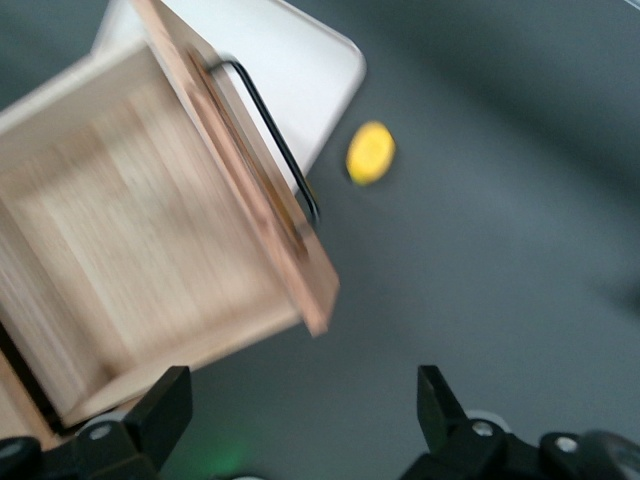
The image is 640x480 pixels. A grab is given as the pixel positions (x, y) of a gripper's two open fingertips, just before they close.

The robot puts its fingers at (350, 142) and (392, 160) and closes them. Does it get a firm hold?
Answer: Yes

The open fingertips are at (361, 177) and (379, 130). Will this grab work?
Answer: No

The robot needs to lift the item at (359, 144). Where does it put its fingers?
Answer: [[349, 142], [391, 166]]

